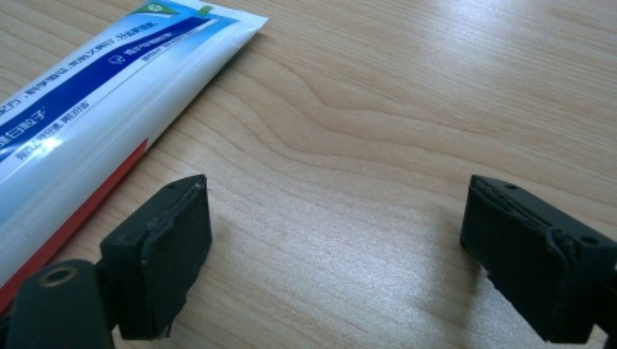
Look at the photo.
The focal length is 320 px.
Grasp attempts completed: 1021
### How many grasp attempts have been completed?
A total of 1021 grasp attempts have been completed.

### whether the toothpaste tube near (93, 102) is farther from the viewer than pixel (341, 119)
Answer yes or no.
no

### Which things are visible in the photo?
A tube with printed text, two black gripper jaws and a wood-grain surface.

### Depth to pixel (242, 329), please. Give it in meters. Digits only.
0.091

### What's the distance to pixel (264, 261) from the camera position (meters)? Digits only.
0.101

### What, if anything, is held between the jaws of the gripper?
Nothing; the jaws are empty.

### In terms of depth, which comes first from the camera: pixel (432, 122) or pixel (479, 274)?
pixel (479, 274)

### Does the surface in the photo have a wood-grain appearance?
Yes, it does.

